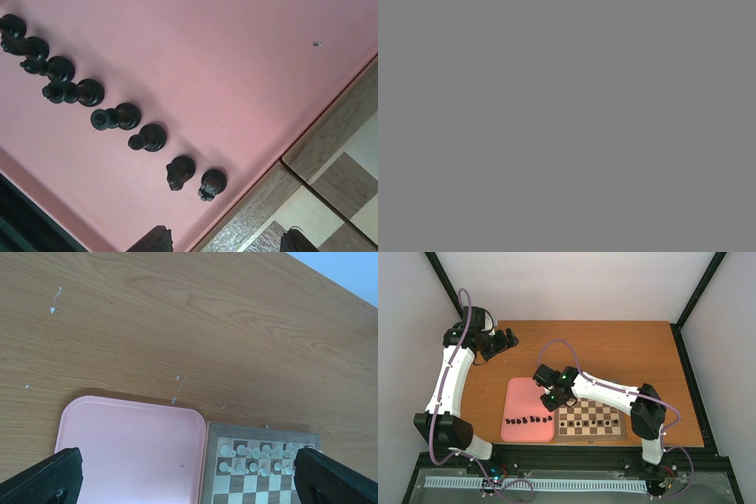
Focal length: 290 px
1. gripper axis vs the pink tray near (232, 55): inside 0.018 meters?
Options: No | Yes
No
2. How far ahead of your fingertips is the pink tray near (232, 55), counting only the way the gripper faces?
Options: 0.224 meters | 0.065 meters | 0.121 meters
0.121 meters
